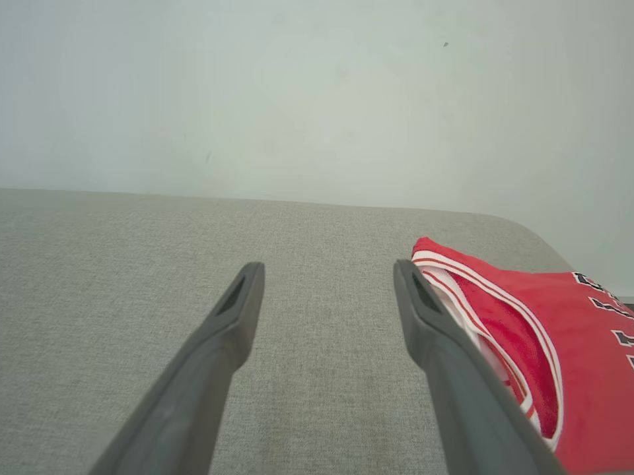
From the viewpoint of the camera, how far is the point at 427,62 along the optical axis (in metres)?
0.503

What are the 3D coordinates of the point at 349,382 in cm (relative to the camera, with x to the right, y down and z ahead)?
(2.0, 9.3, 20.1)

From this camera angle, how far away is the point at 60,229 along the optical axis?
13.25 inches

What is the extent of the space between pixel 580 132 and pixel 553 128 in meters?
0.050

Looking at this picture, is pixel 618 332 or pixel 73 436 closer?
pixel 73 436

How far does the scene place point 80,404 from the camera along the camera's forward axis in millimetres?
184

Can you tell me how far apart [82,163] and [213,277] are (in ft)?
1.620

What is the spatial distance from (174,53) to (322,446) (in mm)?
568

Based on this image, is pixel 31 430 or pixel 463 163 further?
pixel 463 163

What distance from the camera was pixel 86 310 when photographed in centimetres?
24.3

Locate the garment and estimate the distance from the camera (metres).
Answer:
(611, 369), 0.186 metres

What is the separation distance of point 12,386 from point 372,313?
237mm

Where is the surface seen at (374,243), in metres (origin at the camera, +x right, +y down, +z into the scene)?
(0.063, 0.006, 0.348)

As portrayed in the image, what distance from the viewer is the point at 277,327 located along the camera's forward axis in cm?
23.7

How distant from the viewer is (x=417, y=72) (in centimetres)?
51.1

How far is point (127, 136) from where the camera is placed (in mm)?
582

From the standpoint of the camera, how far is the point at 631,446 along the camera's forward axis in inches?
6.14

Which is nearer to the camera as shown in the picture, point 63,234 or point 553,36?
point 63,234
